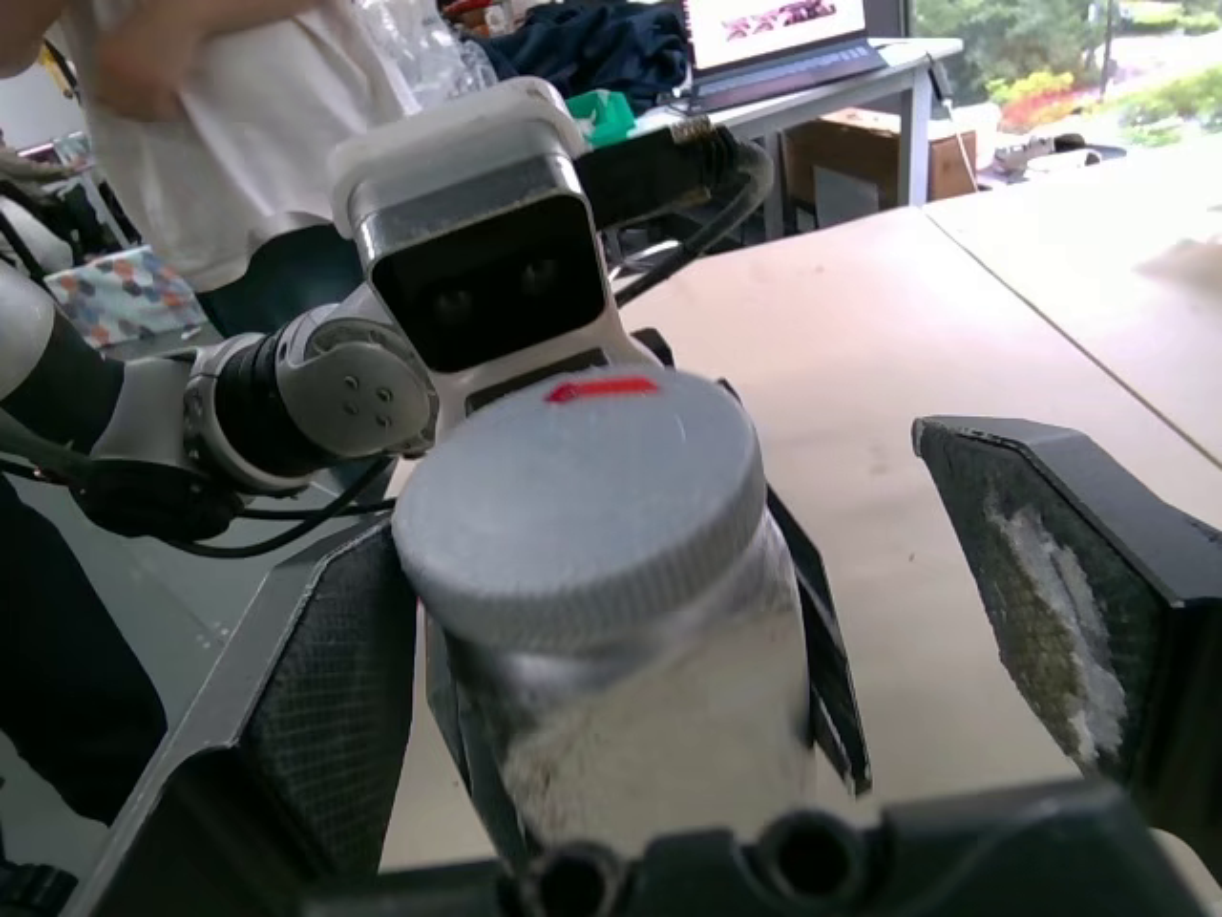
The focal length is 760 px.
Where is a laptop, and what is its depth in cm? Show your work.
Position in the image: (757, 48)
Opposite edges: (690, 56), (867, 43)
Apparent size = √((867 − 690)² + (56 − 43)²) = 177 px
Real size ≈ 29.3 cm
Distance from the camera = focal length × real size ÷ apparent size = 760 × 29.3 ÷ 177 = 125.8 cm
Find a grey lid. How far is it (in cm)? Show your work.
Position in the image: (579, 511)
Opposite edges: (417, 590), (749, 424)
Apparent size = √((749 − 417)² + (590 − 424)²) = 371 px
Real size ≈ 4.5 cm
Distance from the camera = focal length × real size ÷ apparent size = 760 × 4.5 ÷ 371 = 9.2 cm
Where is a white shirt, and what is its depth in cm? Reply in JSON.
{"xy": [210, 182], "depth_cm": 85.6}
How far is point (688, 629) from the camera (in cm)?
8.4
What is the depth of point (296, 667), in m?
0.07
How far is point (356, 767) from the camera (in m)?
0.07
